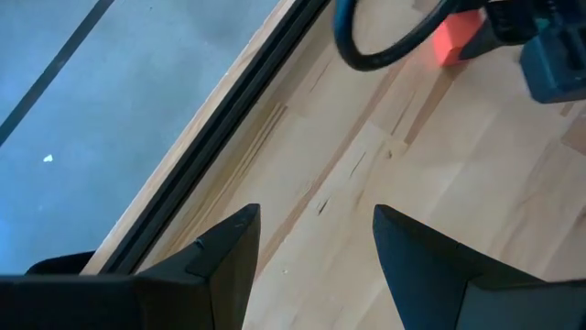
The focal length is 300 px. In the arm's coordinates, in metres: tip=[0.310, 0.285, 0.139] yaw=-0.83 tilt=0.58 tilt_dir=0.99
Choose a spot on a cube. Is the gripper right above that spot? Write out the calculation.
Cube: at (455, 37)
Spot straight below the gripper: (335, 226)
Error right in the picture ~ 0.102 m
Error up in the picture ~ 0.149 m
Picture right, in the arm's axes = (cos(yaw), sin(yaw)) = (cos(-0.83), sin(-0.83)) = (0.675, -0.738)
Picture up, in the arm's axes = (-sin(yaw), cos(yaw)) = (0.738, 0.675)
Move = error right * picture right + error up * picture up = 0.102 * (0.675, -0.738) + 0.149 * (0.738, 0.675) = (0.179, 0.025) m
Goal = tip + move = (0.310, 0.285) + (0.179, 0.025) = (0.489, 0.310) m
Distance to move = sqrt(0.179**2 + 0.025**2) = 0.181 m
Lined up (within 0.02 m)? 0.181 >= 0.02, so no
